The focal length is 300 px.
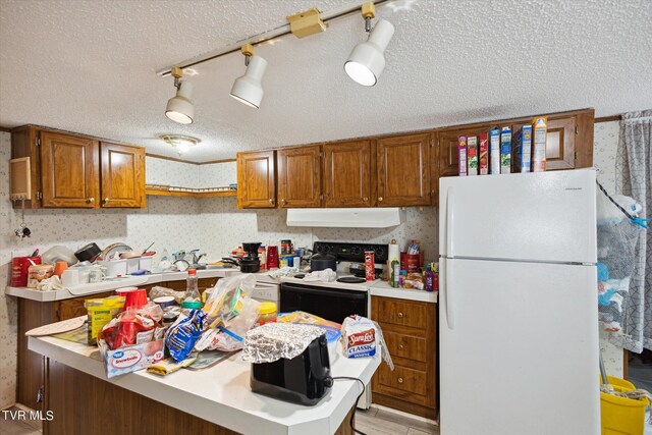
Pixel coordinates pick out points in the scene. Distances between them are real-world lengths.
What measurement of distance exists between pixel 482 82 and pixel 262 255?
8.44 ft

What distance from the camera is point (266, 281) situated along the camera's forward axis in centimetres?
288

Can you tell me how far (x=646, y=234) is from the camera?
212 cm

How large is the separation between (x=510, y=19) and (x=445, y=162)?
1347mm

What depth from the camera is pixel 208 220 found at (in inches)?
163

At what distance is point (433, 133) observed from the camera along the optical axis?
2.46 m

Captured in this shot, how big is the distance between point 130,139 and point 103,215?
0.89 m

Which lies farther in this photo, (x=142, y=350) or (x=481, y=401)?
(x=481, y=401)

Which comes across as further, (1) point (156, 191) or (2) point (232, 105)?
(1) point (156, 191)

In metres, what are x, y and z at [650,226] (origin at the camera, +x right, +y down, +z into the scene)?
(2.29, 0.06, 2.14)

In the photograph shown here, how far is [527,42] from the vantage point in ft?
4.19

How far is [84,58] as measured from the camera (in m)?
1.40

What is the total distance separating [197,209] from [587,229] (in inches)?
161

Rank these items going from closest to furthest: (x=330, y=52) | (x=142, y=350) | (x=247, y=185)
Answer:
(x=142, y=350)
(x=330, y=52)
(x=247, y=185)

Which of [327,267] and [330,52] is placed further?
[327,267]

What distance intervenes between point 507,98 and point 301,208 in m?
1.94

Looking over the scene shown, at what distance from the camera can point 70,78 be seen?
160 cm

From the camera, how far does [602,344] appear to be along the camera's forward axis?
2.28m

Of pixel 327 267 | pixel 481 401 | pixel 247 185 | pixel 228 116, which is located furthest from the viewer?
pixel 247 185

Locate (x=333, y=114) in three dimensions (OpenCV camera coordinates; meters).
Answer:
(0.06, -0.74, 2.18)

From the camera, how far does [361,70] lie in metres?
1.04

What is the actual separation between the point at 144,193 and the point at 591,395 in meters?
3.86

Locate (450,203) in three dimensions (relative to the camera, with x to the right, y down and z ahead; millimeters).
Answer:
(809, -92, 1961)
